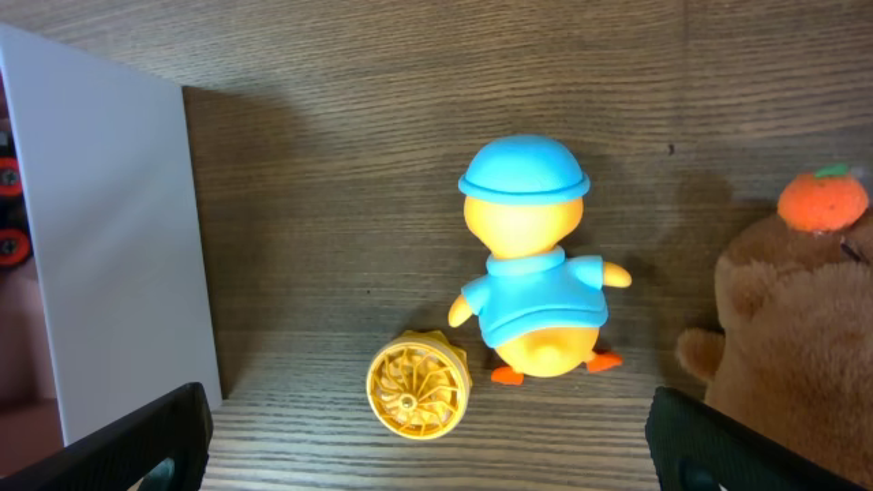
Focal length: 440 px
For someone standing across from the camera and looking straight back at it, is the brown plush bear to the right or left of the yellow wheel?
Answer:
Left.
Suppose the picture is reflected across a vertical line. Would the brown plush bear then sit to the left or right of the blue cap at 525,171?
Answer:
Left.
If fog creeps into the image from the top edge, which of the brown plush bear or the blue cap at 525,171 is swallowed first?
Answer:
The blue cap.
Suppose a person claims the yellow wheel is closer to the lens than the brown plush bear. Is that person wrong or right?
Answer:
Wrong.
